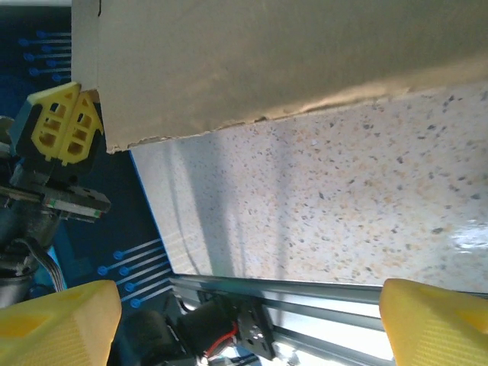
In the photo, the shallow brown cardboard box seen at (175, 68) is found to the left of the gripper.
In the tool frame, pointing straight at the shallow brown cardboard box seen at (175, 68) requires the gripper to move up.
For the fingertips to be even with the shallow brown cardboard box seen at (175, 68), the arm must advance 8.5 centimetres.
